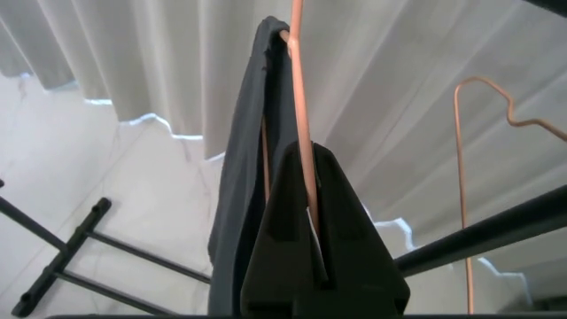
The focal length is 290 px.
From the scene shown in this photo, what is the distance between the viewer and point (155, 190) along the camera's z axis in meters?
1.134

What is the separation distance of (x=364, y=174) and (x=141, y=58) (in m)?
0.915

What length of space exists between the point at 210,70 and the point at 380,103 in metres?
0.538

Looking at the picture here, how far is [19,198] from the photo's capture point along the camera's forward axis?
3.281 feet

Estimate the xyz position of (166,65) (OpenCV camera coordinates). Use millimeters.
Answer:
(-392, -331, 980)

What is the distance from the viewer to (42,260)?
92.3 centimetres

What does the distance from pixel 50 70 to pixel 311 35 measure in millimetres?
1139

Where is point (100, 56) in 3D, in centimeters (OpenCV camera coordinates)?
(-63.7, -37.1, 99.8)

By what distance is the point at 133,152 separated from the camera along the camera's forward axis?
1198mm

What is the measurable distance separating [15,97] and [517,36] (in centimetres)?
171.6

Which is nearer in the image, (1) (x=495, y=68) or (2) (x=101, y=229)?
(1) (x=495, y=68)

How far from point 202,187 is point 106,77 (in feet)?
1.814

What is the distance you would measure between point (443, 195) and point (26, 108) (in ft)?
5.535

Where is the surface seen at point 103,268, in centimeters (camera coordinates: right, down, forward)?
(-59.4, 35.7, 94.8)

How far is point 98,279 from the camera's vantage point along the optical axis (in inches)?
36.55

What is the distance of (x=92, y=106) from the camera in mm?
1256

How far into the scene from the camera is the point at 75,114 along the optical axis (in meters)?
1.216

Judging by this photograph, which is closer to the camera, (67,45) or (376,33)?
(376,33)

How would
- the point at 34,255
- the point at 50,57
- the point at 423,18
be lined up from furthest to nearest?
the point at 50,57
the point at 34,255
the point at 423,18

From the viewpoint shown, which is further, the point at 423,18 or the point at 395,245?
the point at 395,245

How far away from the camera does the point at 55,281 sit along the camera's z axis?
2.956 ft

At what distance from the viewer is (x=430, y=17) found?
60.3 centimetres

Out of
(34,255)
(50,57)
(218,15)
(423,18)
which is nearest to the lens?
(423,18)
